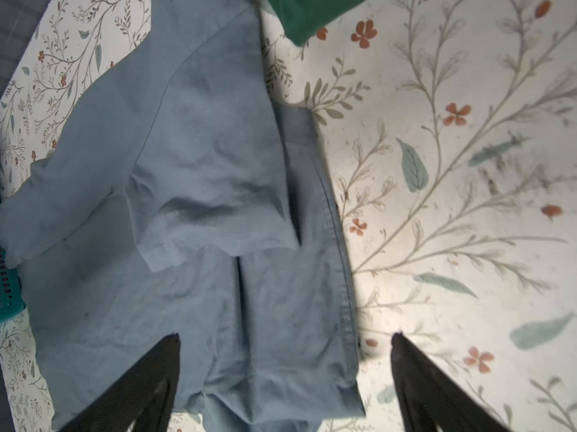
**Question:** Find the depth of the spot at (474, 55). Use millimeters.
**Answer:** roughly 140 millimeters

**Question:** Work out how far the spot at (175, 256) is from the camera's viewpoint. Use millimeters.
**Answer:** roughly 235 millimeters

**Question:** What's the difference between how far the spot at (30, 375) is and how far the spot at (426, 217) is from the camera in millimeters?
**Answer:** roughly 313 millimeters

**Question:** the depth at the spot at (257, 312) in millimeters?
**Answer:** roughly 215 millimeters

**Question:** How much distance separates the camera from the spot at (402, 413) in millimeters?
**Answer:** roughly 87 millimeters

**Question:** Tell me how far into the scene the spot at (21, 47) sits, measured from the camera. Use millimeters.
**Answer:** roughly 418 millimeters

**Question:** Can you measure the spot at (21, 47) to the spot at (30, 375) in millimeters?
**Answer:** roughly 575 millimeters

